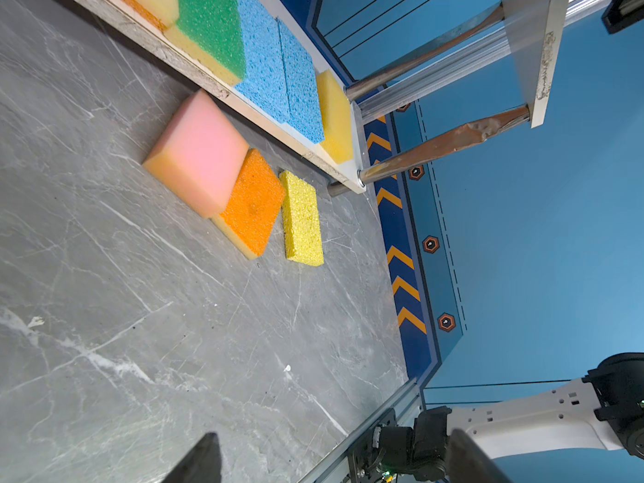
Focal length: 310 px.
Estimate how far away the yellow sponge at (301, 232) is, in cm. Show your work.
True span: about 12.5 cm
Endpoints: (296, 176), (305, 263)
Apparent span = sqrt((305 - 296)^2 + (263 - 176)^2) = 87 px
Depth = focal length * true span / apparent span = 310 * 12.5 / 87 = 44.5 cm
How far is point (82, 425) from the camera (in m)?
0.203
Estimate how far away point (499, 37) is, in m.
0.742
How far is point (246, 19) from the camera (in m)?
0.316
